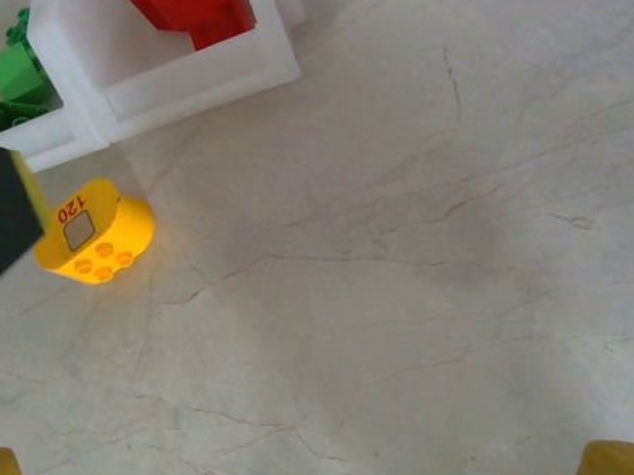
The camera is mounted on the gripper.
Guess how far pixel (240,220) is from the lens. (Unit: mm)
Its depth is about 297 mm.

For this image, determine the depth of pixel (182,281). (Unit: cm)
Around 29.9 cm.

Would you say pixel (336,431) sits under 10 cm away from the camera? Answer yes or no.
No.

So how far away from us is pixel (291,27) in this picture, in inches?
The depth is 12.6 in.

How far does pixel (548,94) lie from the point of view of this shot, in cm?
Estimated at 25.6 cm.

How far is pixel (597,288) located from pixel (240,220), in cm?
~17.1 cm

